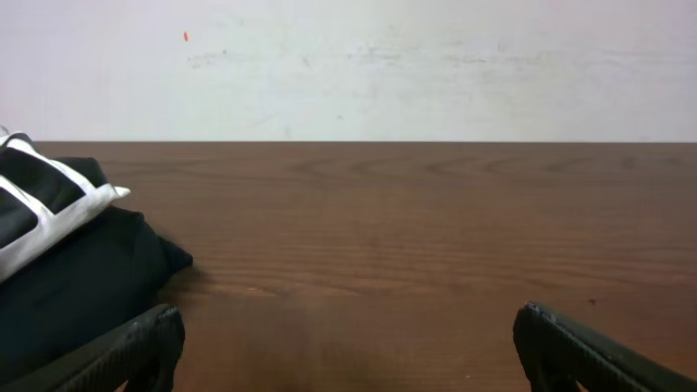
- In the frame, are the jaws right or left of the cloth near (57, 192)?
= right
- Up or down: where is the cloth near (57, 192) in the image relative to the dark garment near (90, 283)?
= up
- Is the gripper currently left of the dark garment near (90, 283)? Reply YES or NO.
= NO
